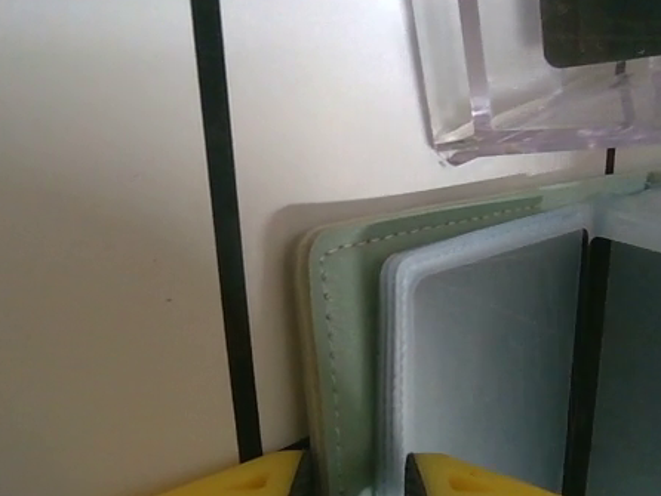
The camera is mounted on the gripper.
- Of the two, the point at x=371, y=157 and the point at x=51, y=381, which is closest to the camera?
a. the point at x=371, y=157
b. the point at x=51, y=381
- b. the point at x=51, y=381
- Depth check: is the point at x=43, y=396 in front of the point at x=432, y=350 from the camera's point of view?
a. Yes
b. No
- a. Yes
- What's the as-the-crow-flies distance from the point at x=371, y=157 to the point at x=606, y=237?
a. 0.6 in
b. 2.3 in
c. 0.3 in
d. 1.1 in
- b. 2.3 in
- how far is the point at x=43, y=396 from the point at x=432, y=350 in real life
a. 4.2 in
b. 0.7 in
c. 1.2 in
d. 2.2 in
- d. 2.2 in
